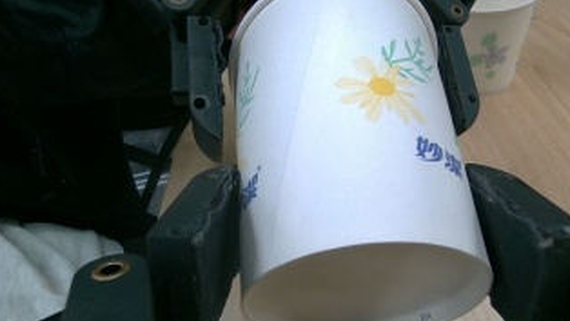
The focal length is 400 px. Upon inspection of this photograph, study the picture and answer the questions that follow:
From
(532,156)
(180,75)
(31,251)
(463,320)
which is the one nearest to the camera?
(180,75)

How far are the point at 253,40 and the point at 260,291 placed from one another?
0.060 m

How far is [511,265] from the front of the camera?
0.069 metres

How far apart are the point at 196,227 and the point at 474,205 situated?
55 mm

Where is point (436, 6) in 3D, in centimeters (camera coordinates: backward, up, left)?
(-14.4, 5.7, -5.6)

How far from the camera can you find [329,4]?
8.9cm

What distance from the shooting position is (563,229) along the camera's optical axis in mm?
59

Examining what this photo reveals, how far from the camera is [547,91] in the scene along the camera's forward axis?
1.040 feet

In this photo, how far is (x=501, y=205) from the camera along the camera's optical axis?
7.1cm

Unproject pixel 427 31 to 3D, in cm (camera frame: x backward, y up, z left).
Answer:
(-10.1, 3.4, -3.7)

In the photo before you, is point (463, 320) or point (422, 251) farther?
point (463, 320)

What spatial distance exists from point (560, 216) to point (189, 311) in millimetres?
66

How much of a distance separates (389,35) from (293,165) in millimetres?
39

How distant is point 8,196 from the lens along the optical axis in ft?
1.089

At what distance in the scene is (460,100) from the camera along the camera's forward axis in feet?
0.429

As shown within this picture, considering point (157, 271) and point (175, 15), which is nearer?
point (157, 271)

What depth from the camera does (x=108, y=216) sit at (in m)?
0.392

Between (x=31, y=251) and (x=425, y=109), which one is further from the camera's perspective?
(x=31, y=251)

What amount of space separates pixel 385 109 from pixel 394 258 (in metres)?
0.028

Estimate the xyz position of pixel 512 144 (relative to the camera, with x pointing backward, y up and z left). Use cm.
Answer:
(-28.6, 1.3, -17.3)

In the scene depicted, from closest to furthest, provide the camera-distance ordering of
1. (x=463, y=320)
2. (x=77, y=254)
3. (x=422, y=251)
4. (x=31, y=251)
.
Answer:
(x=422, y=251) < (x=463, y=320) < (x=31, y=251) < (x=77, y=254)

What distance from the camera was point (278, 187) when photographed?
7.3 centimetres

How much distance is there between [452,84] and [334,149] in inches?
3.32
